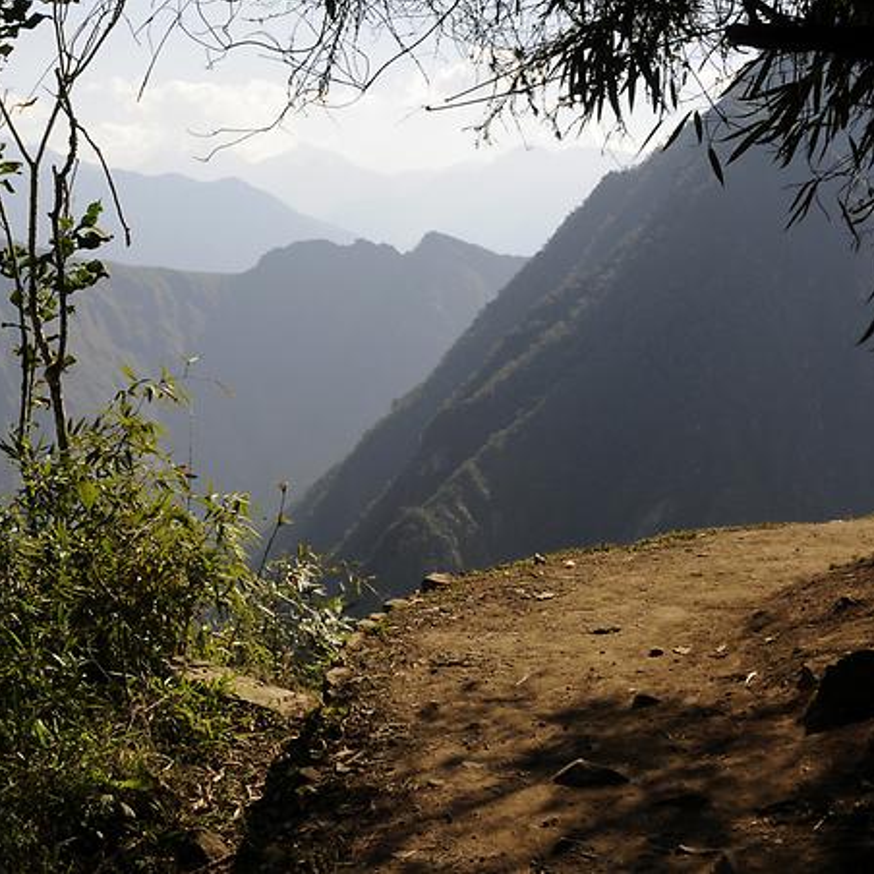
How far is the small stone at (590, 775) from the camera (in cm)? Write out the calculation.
Endpoints: (551, 776), (628, 776)
Actual size ≈ 30.8 cm
Size in the image = 628 - 551 = 77 px
Focal length ≈ 1150 px
Distance from the camera = focal length × actual size / size in the image = 1150 × 30.8 / 77 = 460.0 cm
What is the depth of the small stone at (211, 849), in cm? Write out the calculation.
Endpoints: (181, 853), (233, 853)
Actual size ≈ 19.7 cm
Size in the image = 233 - 181 = 52 px
Distance from the camera = focal length × actual size / size in the image = 1150 × 19.7 / 52 = 435.7 cm
